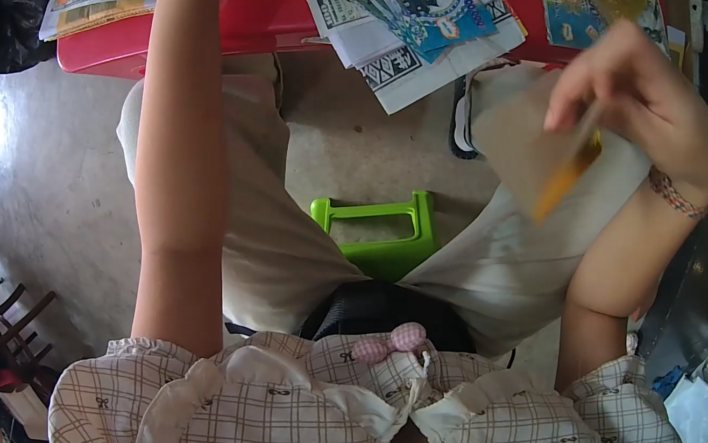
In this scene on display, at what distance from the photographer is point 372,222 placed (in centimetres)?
80.6

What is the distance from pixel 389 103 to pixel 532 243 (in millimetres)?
229

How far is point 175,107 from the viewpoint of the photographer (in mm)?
175

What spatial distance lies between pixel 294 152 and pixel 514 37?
61.0 centimetres

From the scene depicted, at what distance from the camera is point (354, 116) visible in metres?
0.71

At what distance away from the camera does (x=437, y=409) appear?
0.17 meters

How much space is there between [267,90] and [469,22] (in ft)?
0.76

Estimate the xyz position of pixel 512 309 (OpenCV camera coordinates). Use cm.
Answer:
(19.0, 10.8, 35.7)

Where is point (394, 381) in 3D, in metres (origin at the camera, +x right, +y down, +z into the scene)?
(0.028, 0.110, 0.207)

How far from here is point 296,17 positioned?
0.20m

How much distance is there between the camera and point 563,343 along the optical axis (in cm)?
28.4

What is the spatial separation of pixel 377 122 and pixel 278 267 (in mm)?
469

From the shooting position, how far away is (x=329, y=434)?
16.3 centimetres

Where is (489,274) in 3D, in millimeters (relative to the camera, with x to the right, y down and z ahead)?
(160, 64, 366)

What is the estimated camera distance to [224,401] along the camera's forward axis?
164 millimetres

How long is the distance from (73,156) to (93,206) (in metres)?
0.21

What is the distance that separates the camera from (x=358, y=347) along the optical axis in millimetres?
224

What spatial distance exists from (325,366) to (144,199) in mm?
182
